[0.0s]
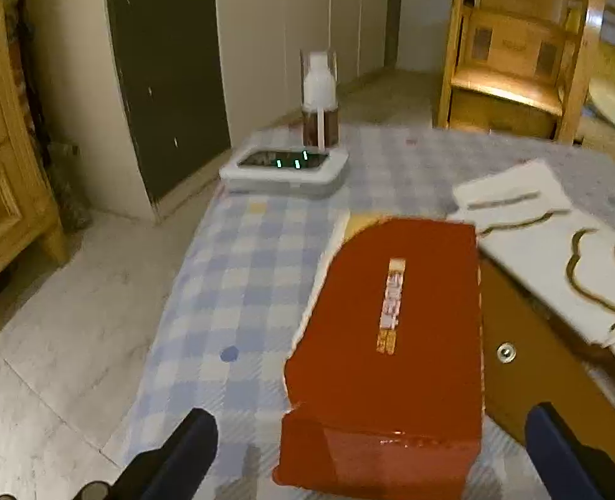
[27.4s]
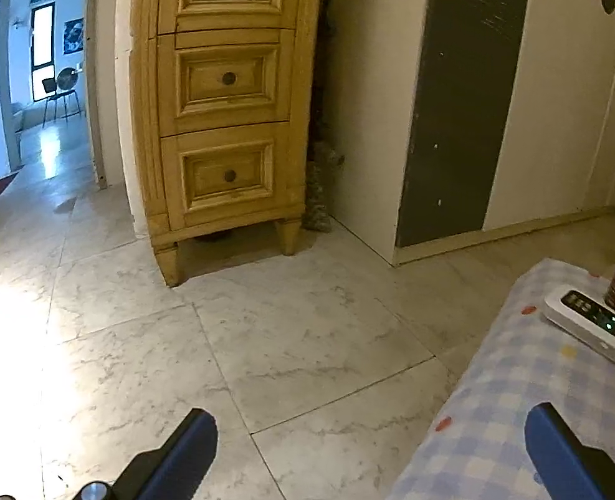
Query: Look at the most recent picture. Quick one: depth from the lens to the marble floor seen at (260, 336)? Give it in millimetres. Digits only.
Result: 881
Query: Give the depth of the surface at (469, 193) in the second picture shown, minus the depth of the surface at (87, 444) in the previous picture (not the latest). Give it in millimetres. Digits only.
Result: 566
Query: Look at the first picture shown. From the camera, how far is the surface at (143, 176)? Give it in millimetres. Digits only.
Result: 975
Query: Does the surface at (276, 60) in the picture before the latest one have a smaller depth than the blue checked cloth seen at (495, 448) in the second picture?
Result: no
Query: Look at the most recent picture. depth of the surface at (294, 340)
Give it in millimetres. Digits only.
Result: 870
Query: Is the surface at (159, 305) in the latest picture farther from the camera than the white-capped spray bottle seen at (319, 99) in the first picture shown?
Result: yes
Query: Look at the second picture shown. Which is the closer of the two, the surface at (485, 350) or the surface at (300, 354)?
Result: surface at (485, 350)
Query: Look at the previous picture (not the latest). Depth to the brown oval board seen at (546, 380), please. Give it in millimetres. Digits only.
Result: 133
